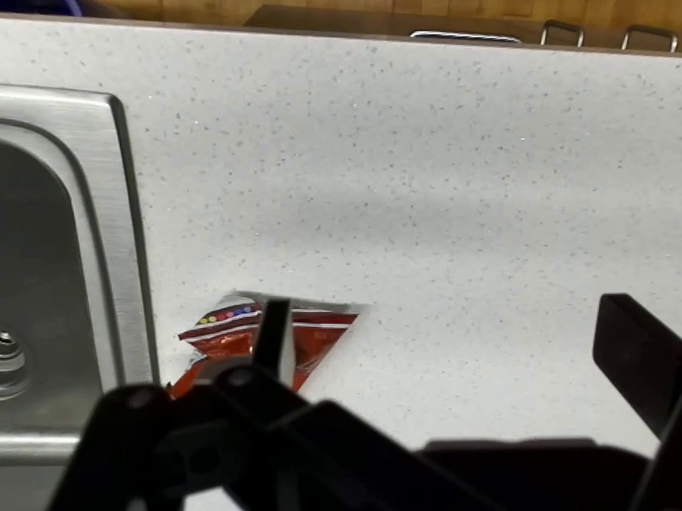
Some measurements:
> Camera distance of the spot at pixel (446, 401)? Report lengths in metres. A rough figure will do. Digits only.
0.52
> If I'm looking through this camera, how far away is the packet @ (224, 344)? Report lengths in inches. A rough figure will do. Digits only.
16
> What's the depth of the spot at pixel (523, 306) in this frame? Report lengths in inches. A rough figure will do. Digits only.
19
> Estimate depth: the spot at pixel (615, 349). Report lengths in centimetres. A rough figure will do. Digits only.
15
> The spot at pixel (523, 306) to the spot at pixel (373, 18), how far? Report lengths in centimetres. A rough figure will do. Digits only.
87
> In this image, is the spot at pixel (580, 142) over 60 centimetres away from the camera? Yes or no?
No.
